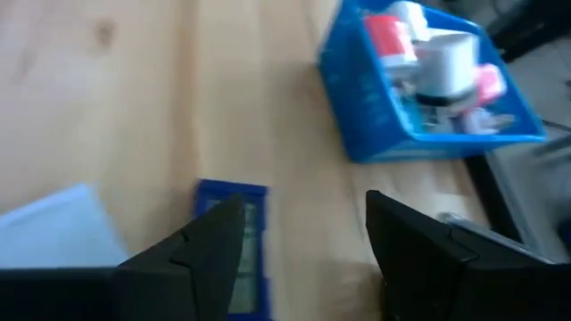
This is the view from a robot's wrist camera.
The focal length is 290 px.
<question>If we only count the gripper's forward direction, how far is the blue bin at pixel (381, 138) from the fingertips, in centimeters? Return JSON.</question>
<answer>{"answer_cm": 5.9}</answer>
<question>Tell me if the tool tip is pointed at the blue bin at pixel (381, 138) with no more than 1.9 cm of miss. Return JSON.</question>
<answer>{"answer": false}</answer>
